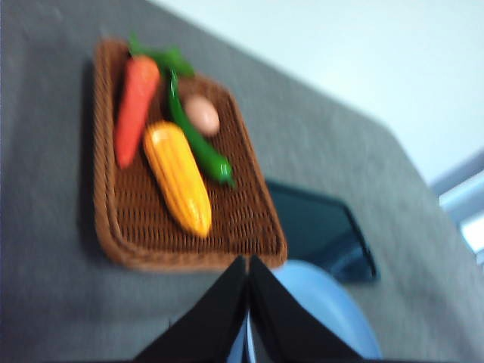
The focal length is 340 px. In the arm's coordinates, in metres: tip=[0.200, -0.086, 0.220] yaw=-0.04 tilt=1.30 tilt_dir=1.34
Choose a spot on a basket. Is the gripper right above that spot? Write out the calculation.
Basket: pixel (122, 242)
Spot straight below the gripper: below the image
Error right in the image ~ -0.024 m
Error up in the image ~ 0.092 m
Image right, in the arm's axes = (cos(yaw), sin(yaw)) = (cos(-0.04), sin(-0.04)) = (0.999, -0.040)
Image up, in the arm's axes = (-sin(yaw), cos(yaw)) = (0.040, 0.999)
Move = error right * image right + error up * image up = -0.024 * (0.999, -0.040) + 0.092 * (0.040, 0.999) = (-0.020, 0.093) m
New position = tip + move = (0.200, -0.086) + (-0.020, 0.093) = (0.180, 0.007) m
Distance to move = sqrt((-0.020)**2 + 0.093**2) = 0.095 m
Lined up (within 0.02 m)? 0.095 >= 0.02, so no
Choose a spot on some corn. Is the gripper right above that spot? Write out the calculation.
Corn: pixel (178, 179)
Spot straight below the gripper: below the image
Error right in the image ~ 0.007 m
Error up in the image ~ 0.192 m
Image right, in the arm's axes = (cos(yaw), sin(yaw)) = (cos(-0.04), sin(-0.04)) = (0.999, -0.040)
Image up, in the arm's axes = (-sin(yaw), cos(yaw)) = (0.040, 0.999)
Move = error right * image right + error up * image up = 0.007 * (0.999, -0.040) + 0.192 * (0.040, 0.999) = (0.015, 0.192) m
New position = tip + move = (0.200, -0.086) + (0.015, 0.192) = (0.215, 0.106) m
Distance to move = sqrt(0.015**2 + 0.192**2) = 0.193 m
Lined up (within 0.02 m)? 0.193 >= 0.02, so no
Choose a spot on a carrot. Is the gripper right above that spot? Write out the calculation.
Carrot: pixel (137, 106)
Spot straight below the gripper: below the image
Error right in the image ~ -0.058 m
Error up in the image ~ 0.269 m
Image right, in the arm's axes = (cos(yaw), sin(yaw)) = (cos(-0.04), sin(-0.04)) = (0.999, -0.040)
Image up, in the arm's axes = (-sin(yaw), cos(yaw)) = (0.040, 0.999)
Move = error right * image right + error up * image up = -0.058 * (0.999, -0.040) + 0.269 * (0.040, 0.999) = (-0.047, 0.271) m
New position = tip + move = (0.200, -0.086) + (-0.047, 0.271) = (0.153, 0.185) m
Distance to move = sqrt((-0.047)**2 + 0.271**2) = 0.275 m
Lined up (within 0.02 m)? 0.275 >= 0.02, so no
